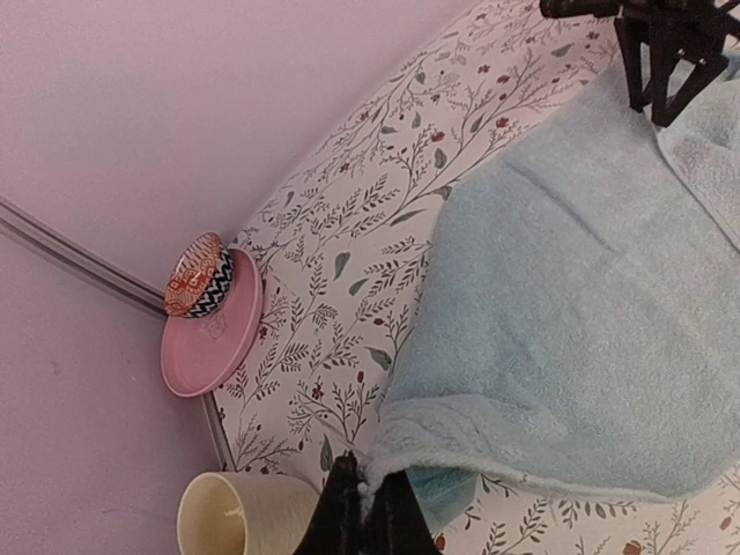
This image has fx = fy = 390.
Q: How far apart, point to point, are the surface at x=458, y=522 and the surface at x=671, y=104, in mm? Number only.
A: 338
Q: checking depth order, the surface at x=557, y=208 or the surface at x=511, y=443 nearer the camera?
A: surface at x=511, y=443
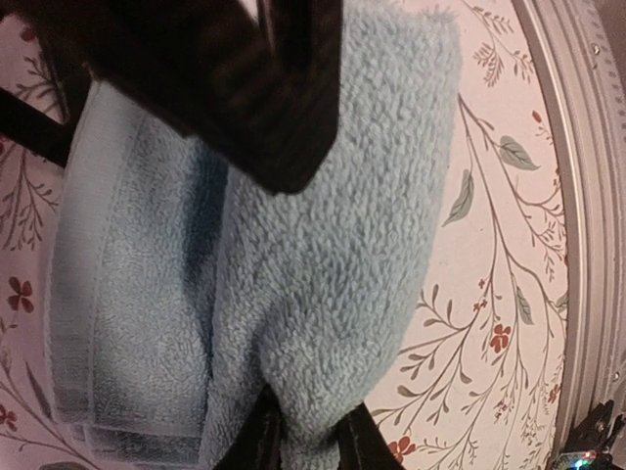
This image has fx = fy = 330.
Q: How far apart, point to point, are the surface at x=24, y=272 and the surface at x=227, y=376, in mm? Number only.
A: 86
Q: checking depth order, the surface at x=227, y=376 or the surface at x=556, y=186 nearer the camera?
A: surface at x=227, y=376
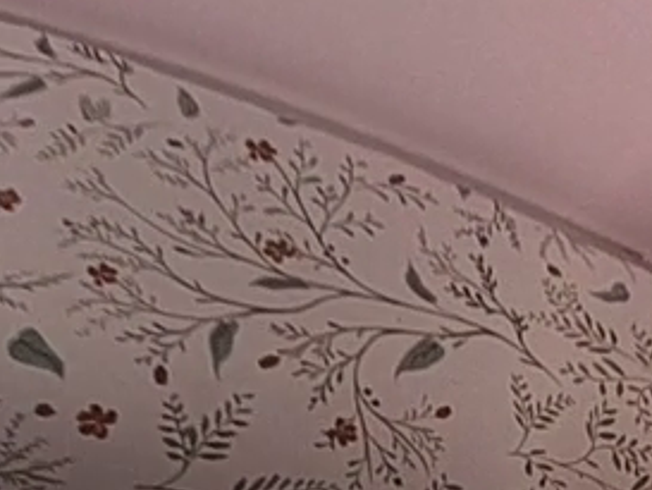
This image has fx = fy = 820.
Q: How far apart, point to point, are the surface at x=347, y=276 and the surface at x=137, y=127, in mm? Number only.
A: 152
Q: checking depth order, the surface at x=65, y=479 or the surface at x=53, y=283 nearer the camera?
A: surface at x=65, y=479
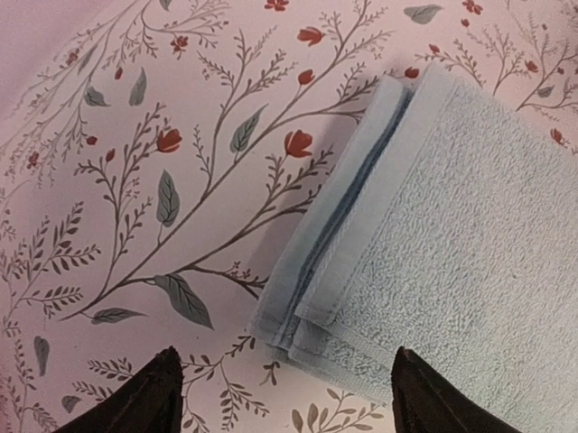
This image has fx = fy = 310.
Q: How far apart, point to point, are the surface at x=450, y=208 and the surface at x=420, y=31, in mm? Number only.
A: 117
Q: checking depth order, the surface at x=420, y=31 or the surface at x=300, y=379 nearer the camera?
A: surface at x=300, y=379
